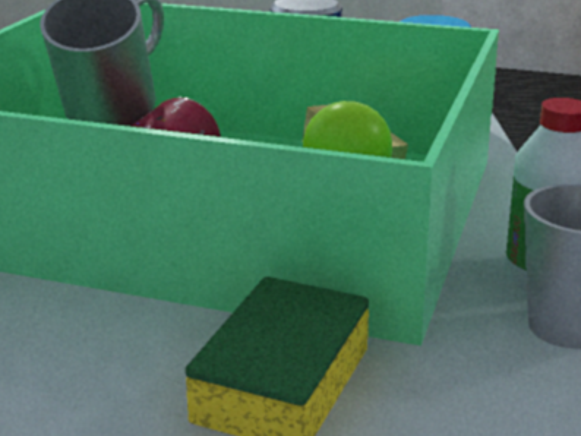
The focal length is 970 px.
i need the depth for the sponge at pixel (278,363)
In millimeters, please.
Answer: 518
Is the mug at pixel (109,69) further away from the camera than the spot at pixel (259,360)?
Answer: yes
Could you estimate how far the cup at pixel (577,261) is from the camera (millimeters)?
Answer: 560
